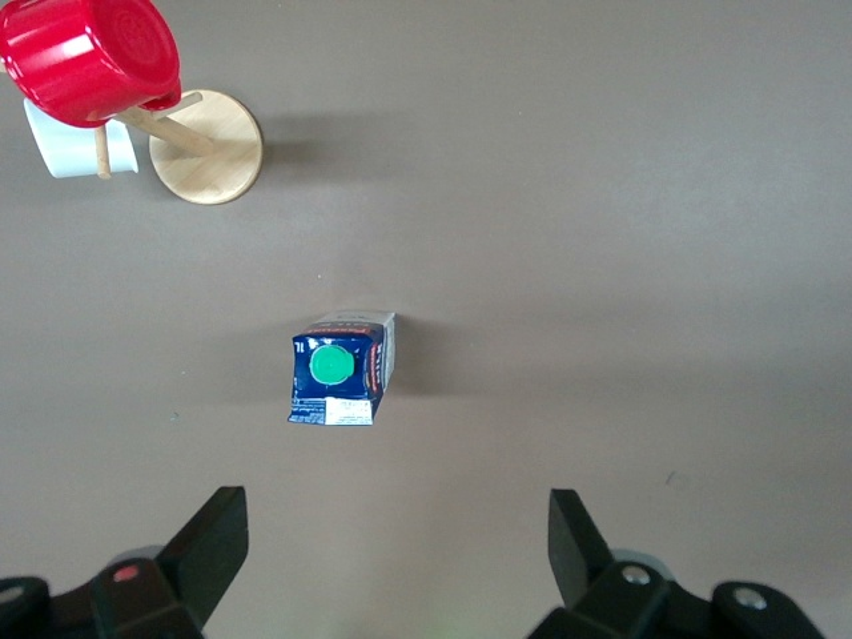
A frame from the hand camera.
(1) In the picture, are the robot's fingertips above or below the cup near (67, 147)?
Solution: Below
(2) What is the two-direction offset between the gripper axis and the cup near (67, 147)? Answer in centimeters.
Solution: Left 29.2 cm; up 18.7 cm
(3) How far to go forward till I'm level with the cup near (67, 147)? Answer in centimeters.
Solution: 27.7 cm
